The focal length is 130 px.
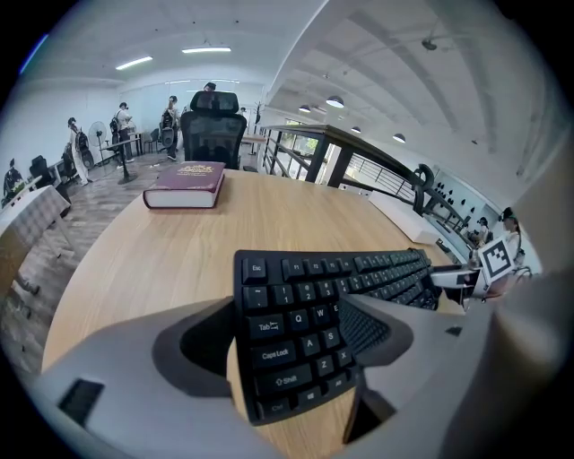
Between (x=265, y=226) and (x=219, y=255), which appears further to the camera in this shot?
(x=265, y=226)

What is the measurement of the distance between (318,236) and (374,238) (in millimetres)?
185

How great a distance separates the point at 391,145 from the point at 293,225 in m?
7.08

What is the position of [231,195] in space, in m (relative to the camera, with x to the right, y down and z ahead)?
(-0.144, -0.088, 0.324)

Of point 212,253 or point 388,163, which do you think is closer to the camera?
point 212,253

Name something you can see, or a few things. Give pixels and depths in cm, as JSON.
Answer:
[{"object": "book", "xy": [186, 184], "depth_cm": 23.4}]

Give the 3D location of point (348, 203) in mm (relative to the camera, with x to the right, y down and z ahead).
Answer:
(232, -101, 487)

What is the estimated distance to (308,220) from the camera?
0.32 metres

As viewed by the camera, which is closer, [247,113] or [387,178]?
[247,113]

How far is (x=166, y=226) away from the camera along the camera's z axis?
0.638 feet

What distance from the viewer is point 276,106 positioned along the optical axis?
4848mm

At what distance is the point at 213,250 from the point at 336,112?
7401 mm

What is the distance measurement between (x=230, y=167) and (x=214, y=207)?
0.93 m

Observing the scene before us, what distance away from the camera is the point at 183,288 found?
13.2 cm

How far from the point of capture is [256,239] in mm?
228

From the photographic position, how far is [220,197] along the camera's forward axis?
0.30m

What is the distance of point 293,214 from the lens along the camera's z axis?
32.4 centimetres

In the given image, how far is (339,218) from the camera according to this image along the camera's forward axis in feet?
1.22
